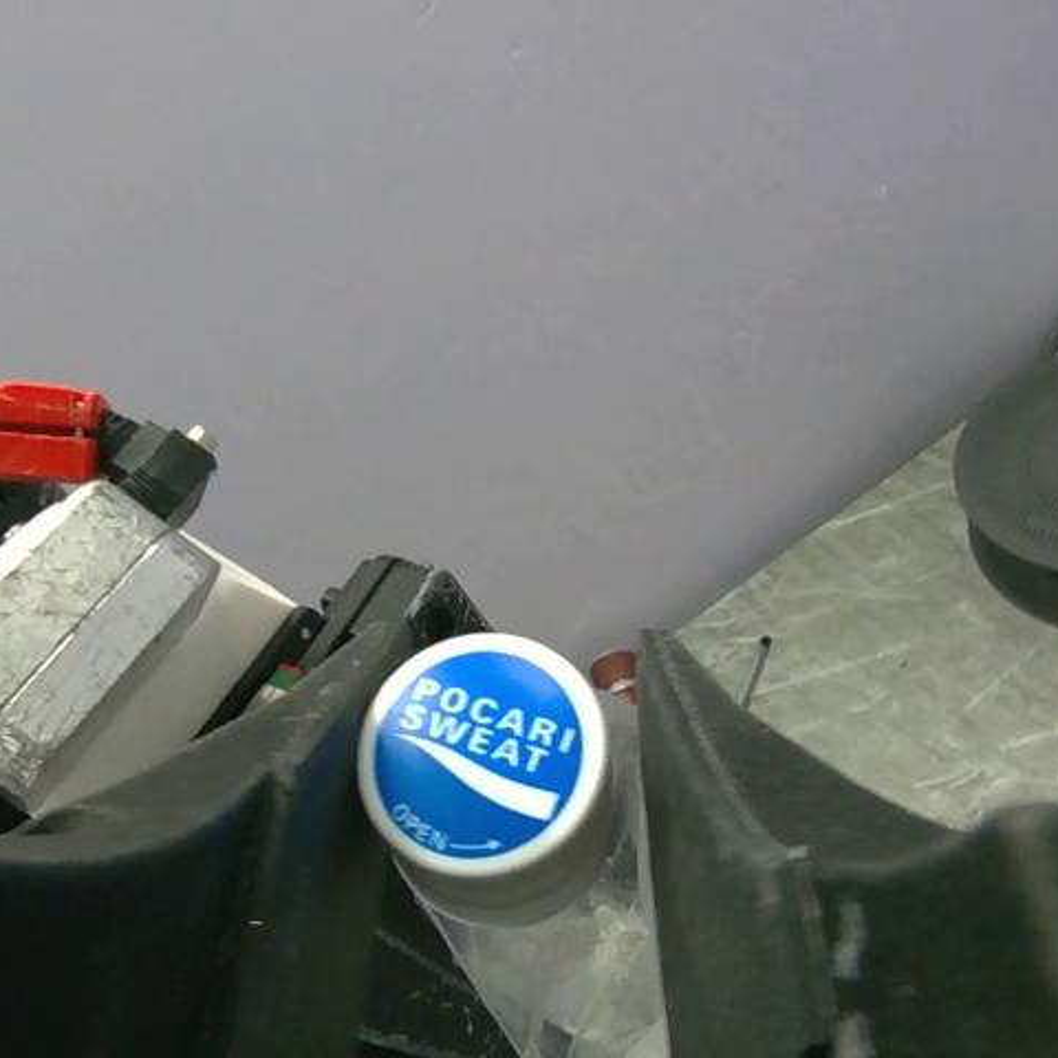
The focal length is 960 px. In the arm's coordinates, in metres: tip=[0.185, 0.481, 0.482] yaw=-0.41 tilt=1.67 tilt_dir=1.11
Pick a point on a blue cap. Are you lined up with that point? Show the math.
Blue cap: at (483, 770)
Spot straight below the gripper: below the image
Gap right in the image ≈ 0.009 m
Gap up in the image ≈ -0.038 m (measured parallel to the ground, though from here the point appears above the landing spot)
Image right, in the arm's axes = (cos(yaw), sin(yaw)) = (cos(-0.41), sin(-0.41)) = (0.917, -0.399)
Image up, in the arm's axes = (-sin(yaw), cos(yaw)) = (0.399, 0.917)
Move = gap right * image right + gap up * image up = 0.009 * (0.917, -0.399) + (-0.038) * (0.399, 0.917) = (-0.007, -0.038) m
Target = tip + move = (0.185, 0.481) + (-0.007, -0.038) = (0.178, 0.443) m
Distance to move = sqrt((-0.007)^2 + (-0.038)^2) = 0.039 m
Lined up (within 0.02 m)? 0.039 >= 0.02, so no
